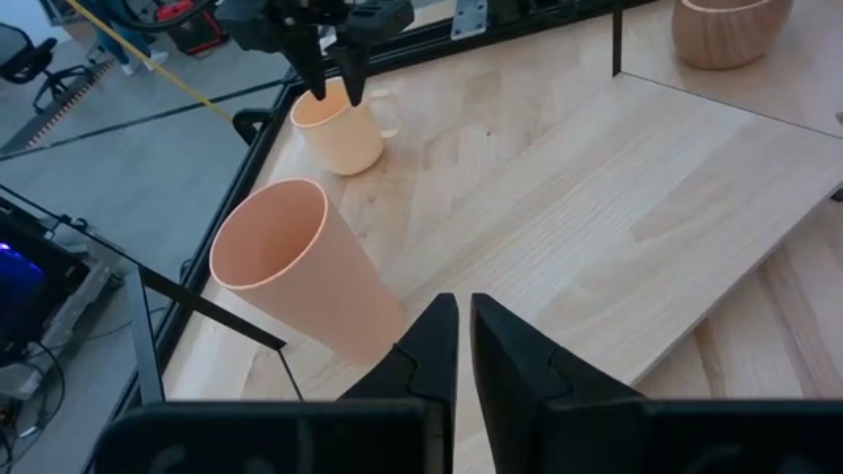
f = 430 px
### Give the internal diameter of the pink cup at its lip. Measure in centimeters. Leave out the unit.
6.8

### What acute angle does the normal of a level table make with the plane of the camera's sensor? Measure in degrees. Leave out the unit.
47

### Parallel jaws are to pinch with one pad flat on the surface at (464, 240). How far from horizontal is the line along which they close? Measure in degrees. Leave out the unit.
90

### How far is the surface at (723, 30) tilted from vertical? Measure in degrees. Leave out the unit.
1

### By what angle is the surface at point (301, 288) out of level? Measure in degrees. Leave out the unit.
89

